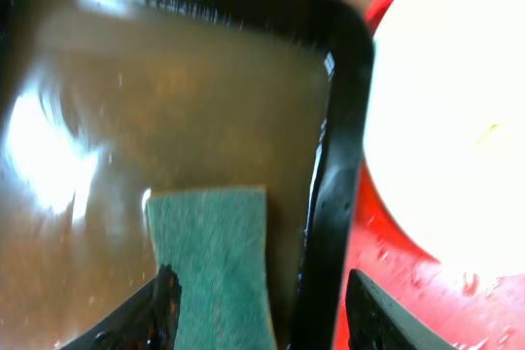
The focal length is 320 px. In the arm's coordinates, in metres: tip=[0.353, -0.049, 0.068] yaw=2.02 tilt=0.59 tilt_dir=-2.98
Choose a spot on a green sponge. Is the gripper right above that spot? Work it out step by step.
Green sponge: pixel (207, 223)
Spot straight below the gripper: (237, 256)
Offset right in the image ≈ -0.015 m
Offset up in the image ≈ 0.016 m
Image right, in the arm's axes = (cos(yaw), sin(yaw)) = (cos(2.02), sin(2.02)) = (-0.434, 0.901)
Image up, in the arm's axes = (-sin(yaw), cos(yaw)) = (-0.901, -0.434)
Move = offset right × image right + offset up × image up = -0.015 × (-0.434, 0.901) + 0.016 × (-0.901, -0.434) = (-0.008, -0.020) m
Goal = tip + move = (0.353, -0.049) + (-0.008, -0.020) = (0.345, -0.069) m
Length of the move = √((-0.008)² + (-0.020)²) = 0.022 m
Lined up (within 0.02 m)? 0.022 ≥ 0.02, so no
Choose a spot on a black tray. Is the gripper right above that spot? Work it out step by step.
Black tray: pixel (319, 23)
Spot straight below the gripper: (237, 256)
Offset right in the image ≈ 0.039 m
Offset up in the image ≈ 0.120 m
Image right, in the arm's axes = (cos(yaw), sin(yaw)) = (cos(2.02), sin(2.02)) = (-0.434, 0.901)
Image up, in the arm's axes = (-sin(yaw), cos(yaw)) = (-0.901, -0.434)
Move = offset right × image right + offset up × image up = 0.039 × (-0.434, 0.901) + 0.120 × (-0.901, -0.434) = (-0.125, -0.017) m
Goal = tip + move = (0.353, -0.049) + (-0.125, -0.017) = (0.228, -0.066) m
Length of the move = √((-0.125)² + (-0.017)²) = 0.126 m
Lined up (within 0.02 m)? 0.126 ≥ 0.02, so no
